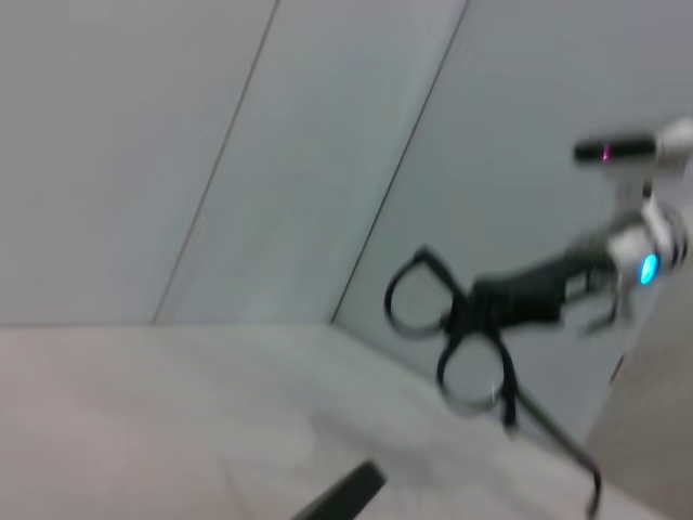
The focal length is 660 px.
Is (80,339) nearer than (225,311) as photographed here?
Yes

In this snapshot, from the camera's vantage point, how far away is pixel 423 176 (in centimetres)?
98.2

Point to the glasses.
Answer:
(446, 326)

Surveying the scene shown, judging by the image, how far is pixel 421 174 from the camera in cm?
98.4

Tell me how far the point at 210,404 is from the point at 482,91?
618 millimetres

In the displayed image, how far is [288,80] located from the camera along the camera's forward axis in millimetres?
694

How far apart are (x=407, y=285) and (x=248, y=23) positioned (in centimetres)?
48.9

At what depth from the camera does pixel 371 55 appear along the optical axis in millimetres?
807

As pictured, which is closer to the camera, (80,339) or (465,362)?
(80,339)

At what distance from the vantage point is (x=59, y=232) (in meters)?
0.537

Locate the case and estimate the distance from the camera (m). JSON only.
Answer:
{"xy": [344, 493], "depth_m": 0.335}

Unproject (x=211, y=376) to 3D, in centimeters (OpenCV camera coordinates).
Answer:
(-12.0, 10.6, 62.3)

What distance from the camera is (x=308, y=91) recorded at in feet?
2.392

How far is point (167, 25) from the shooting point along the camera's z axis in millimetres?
537

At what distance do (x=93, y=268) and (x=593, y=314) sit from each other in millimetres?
625

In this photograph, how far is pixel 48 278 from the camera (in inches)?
21.58

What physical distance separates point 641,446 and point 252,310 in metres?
0.532

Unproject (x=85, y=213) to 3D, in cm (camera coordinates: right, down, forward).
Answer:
(-21.0, -4.1, 55.0)

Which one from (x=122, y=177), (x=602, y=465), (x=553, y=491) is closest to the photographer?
(x=122, y=177)
